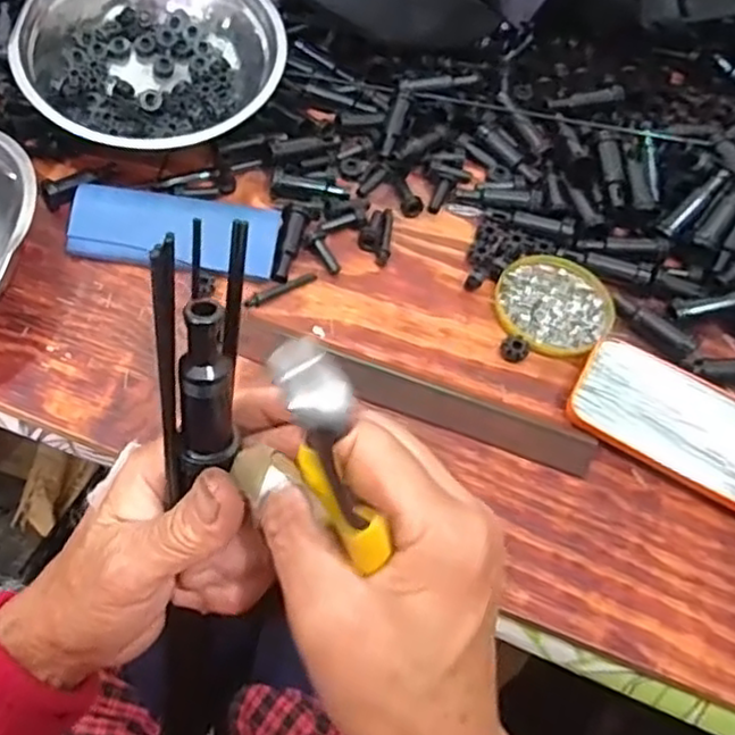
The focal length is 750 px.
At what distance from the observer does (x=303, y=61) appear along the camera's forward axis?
68.4 cm

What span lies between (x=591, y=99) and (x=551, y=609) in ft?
1.431

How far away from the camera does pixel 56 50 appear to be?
1.989 feet

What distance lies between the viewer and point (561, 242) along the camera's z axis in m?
0.631

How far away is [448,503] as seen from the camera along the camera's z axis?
0.252m

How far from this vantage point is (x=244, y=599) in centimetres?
29.5

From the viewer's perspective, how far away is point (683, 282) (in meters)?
0.624

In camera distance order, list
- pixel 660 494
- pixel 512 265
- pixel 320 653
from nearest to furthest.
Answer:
pixel 320 653
pixel 660 494
pixel 512 265

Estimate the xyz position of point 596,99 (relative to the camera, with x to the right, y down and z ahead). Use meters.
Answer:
(0.193, -0.239, 0.696)

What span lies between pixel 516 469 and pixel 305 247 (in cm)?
22.4

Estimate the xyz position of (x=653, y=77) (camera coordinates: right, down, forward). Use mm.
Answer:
(264, -283, 772)

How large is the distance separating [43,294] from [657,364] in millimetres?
450

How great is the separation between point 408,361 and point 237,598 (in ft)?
1.001

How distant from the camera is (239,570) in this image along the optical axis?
0.289 m

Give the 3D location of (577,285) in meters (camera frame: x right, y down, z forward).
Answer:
(0.154, -0.067, 0.623)

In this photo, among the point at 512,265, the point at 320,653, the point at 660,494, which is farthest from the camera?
the point at 512,265

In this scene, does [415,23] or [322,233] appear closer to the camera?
[322,233]

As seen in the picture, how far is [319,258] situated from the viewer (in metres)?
0.594

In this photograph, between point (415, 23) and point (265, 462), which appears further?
point (415, 23)

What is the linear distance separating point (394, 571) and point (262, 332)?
1.095ft

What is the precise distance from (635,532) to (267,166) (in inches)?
15.06

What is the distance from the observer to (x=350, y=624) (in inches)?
9.70
